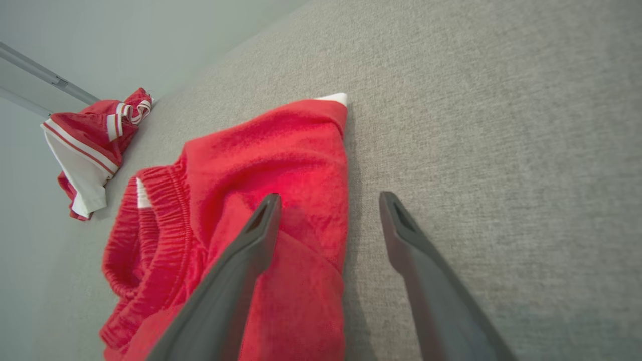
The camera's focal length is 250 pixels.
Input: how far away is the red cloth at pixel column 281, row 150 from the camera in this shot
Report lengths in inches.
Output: The depth is 5.3in.
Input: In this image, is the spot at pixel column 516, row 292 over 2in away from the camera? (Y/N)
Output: Y
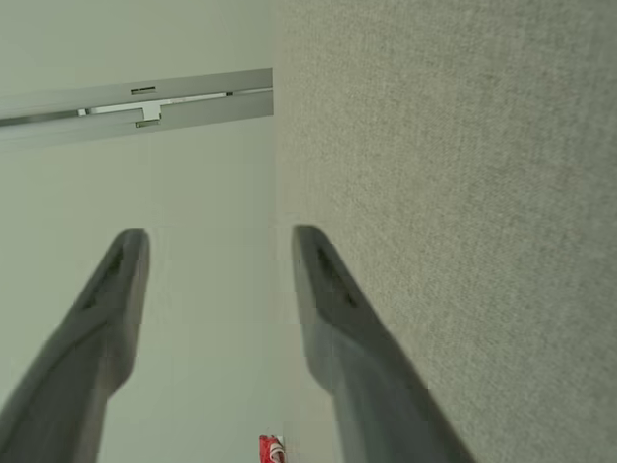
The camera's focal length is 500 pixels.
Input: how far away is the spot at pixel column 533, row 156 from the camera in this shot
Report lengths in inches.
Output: The depth is 5.5in.
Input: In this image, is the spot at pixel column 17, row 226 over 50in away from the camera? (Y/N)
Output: N
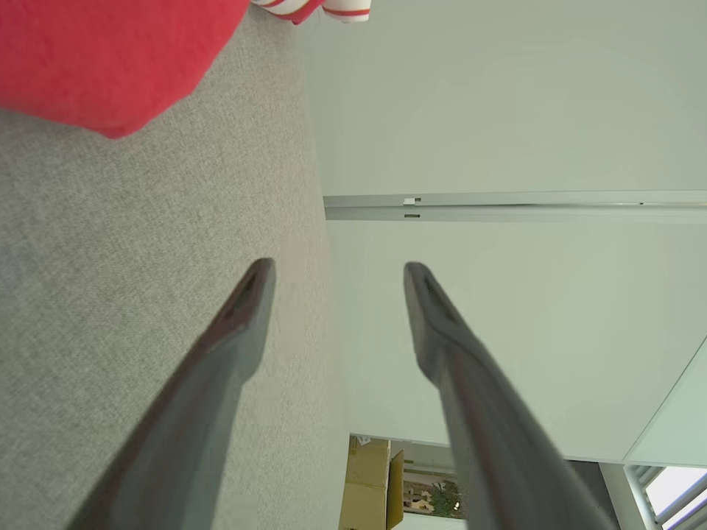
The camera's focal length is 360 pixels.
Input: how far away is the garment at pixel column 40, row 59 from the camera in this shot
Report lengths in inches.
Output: The depth is 2.6in.
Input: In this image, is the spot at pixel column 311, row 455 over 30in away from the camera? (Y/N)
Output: N
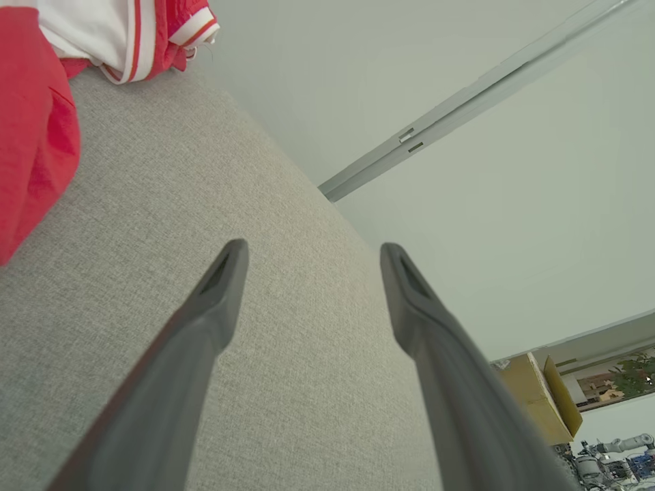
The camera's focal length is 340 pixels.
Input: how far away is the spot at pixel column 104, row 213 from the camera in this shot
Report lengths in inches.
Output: The depth is 6.6in.
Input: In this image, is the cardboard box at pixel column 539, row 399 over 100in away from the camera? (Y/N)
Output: N
